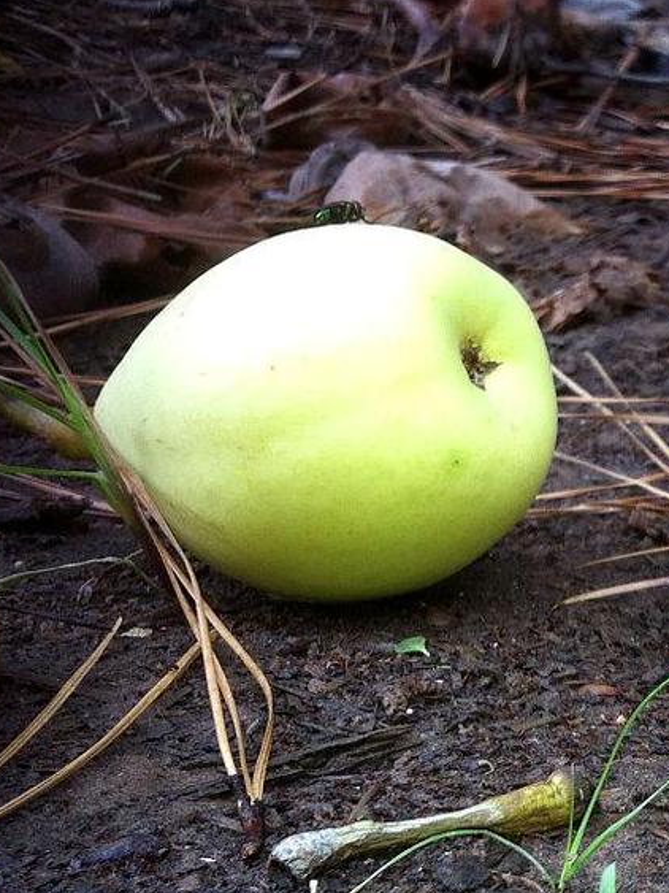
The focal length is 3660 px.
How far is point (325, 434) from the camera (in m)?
0.406
